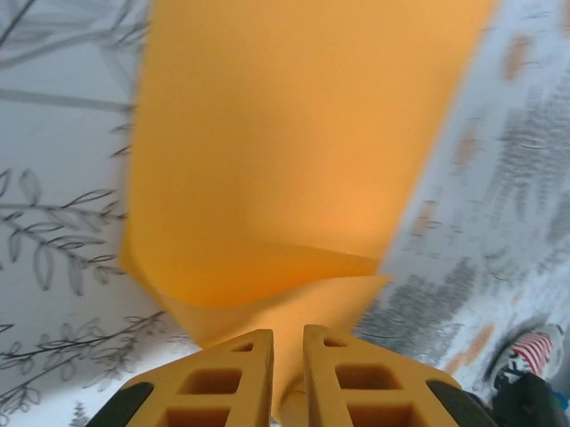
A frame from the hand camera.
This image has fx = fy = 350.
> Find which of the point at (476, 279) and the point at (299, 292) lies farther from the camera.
point at (476, 279)
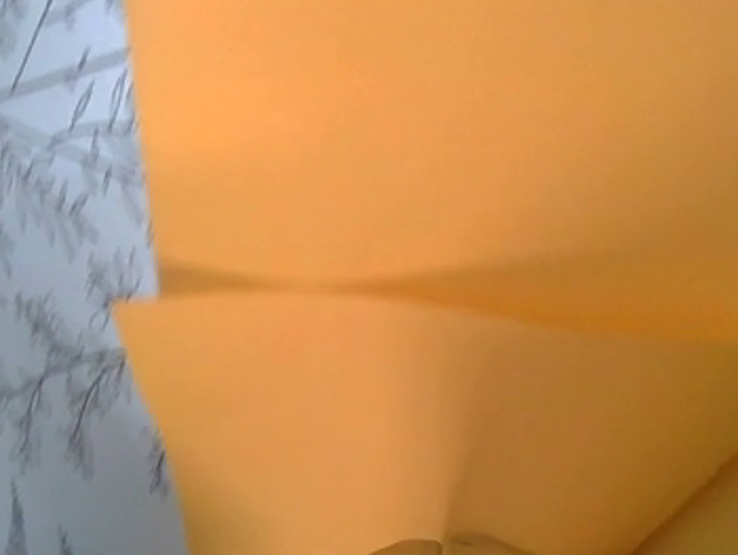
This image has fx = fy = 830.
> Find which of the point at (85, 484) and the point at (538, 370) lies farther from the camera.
point at (85, 484)
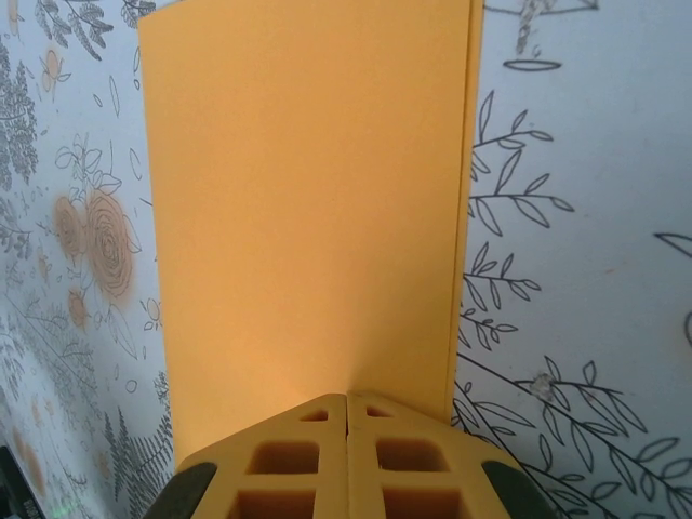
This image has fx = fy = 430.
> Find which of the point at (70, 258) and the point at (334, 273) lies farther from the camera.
point at (70, 258)
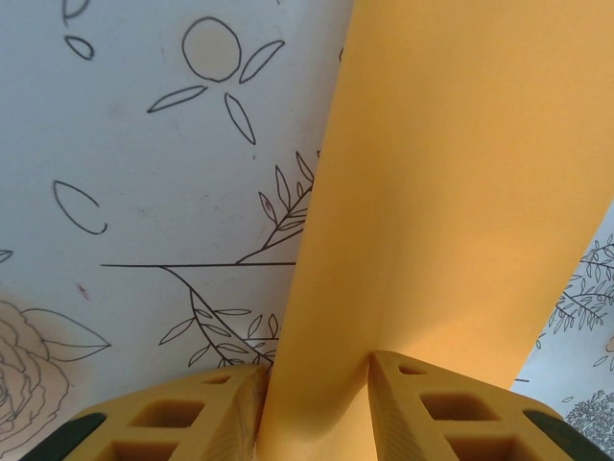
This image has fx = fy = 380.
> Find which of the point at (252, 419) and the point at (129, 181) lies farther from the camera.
point at (252, 419)
